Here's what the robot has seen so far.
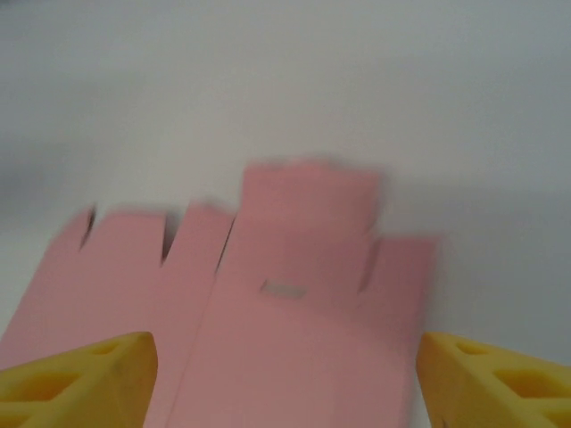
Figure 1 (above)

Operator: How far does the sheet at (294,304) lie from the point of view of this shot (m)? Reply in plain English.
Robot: It's about 0.218 m away.
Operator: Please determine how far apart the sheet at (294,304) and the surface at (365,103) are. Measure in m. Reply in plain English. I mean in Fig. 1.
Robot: Just about 0.159 m.
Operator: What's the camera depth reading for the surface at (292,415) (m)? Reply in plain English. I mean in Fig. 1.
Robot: It's about 0.192 m away.
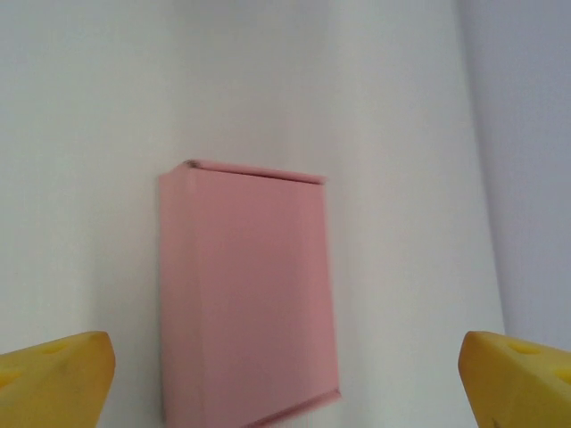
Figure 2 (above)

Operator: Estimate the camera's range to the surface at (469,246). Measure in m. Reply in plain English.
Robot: The camera is 0.453 m from the surface at (469,246).
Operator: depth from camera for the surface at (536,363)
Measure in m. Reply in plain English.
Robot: I'd say 0.072 m.
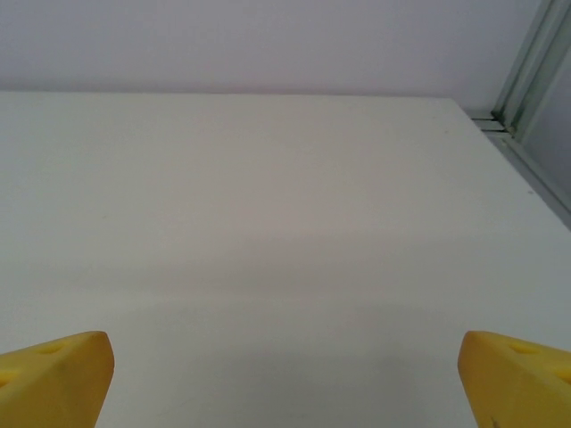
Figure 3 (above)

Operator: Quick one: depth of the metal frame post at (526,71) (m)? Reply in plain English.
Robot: Estimated at 0.430 m.
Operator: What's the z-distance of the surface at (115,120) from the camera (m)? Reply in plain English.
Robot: It's roughly 0.383 m from the lens.
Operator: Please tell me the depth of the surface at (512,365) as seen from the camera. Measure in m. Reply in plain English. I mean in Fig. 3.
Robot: Roughly 0.074 m from the viewpoint.
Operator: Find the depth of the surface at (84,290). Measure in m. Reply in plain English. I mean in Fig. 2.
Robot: Roughly 0.177 m from the viewpoint.
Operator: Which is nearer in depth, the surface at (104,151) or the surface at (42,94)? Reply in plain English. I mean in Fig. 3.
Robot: Pretty sure it's the surface at (104,151).
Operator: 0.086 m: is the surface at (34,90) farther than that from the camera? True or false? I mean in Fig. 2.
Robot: True.
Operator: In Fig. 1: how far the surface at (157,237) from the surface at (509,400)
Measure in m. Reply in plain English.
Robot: 0.256 m or so.
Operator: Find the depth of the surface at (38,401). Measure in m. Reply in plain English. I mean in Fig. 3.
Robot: 0.066 m, roughly.
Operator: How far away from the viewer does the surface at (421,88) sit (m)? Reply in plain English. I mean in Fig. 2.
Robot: I'd say 0.431 m.
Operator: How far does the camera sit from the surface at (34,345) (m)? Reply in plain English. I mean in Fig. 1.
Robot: 0.267 m.
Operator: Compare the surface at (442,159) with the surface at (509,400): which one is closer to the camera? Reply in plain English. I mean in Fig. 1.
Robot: Should be the surface at (509,400).
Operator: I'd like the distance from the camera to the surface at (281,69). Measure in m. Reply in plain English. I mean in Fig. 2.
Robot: Approximately 0.289 m.
